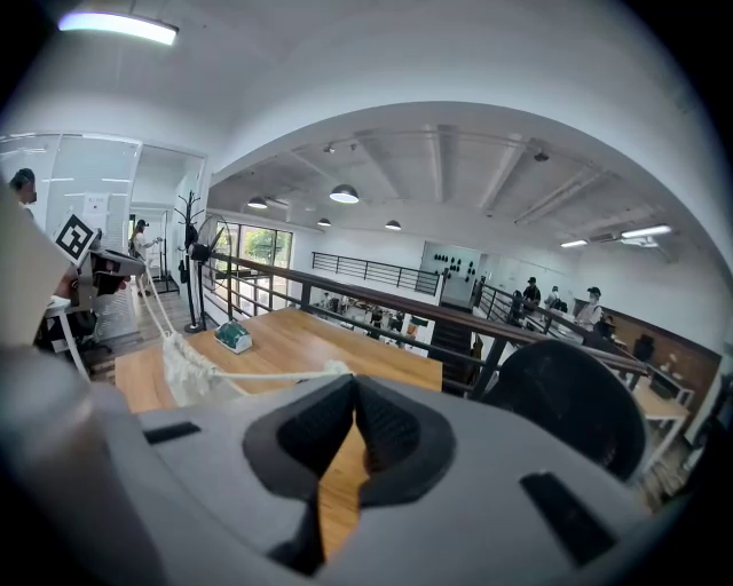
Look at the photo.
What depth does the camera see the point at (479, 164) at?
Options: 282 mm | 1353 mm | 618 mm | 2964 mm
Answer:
2964 mm
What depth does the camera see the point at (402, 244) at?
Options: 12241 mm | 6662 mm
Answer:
6662 mm
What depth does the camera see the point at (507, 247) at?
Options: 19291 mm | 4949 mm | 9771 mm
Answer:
4949 mm
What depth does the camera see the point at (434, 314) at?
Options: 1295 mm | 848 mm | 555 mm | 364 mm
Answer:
848 mm
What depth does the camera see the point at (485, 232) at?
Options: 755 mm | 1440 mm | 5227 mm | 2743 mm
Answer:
5227 mm
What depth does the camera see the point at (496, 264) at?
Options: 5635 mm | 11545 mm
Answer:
5635 mm
